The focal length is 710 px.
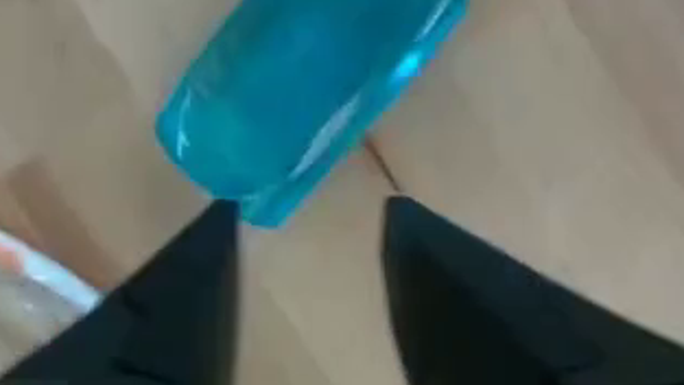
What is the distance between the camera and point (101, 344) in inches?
2.49

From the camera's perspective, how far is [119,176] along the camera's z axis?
0.573 ft

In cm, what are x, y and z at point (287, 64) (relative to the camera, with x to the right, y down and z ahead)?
(-1.1, -2.5, 13.8)

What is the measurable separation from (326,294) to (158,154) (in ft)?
0.17

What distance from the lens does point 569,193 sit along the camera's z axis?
167 millimetres

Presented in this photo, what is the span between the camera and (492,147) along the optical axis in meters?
0.17

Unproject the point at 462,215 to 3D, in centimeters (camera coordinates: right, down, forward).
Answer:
(2.7, 0.5, 17.0)

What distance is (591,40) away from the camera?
0.514ft

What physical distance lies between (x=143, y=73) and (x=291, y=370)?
0.08m

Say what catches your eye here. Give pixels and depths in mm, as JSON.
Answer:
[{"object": "blue bottle", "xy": [324, 55], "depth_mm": 138}]

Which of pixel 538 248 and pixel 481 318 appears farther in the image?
pixel 538 248

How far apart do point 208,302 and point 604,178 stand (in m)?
0.12

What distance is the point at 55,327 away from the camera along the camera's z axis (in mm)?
189

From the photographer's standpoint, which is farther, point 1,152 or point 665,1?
point 1,152

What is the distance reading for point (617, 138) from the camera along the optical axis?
0.16 metres

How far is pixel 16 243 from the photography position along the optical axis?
182 millimetres

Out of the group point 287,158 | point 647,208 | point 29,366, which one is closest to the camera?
point 29,366

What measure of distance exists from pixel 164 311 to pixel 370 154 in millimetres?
103
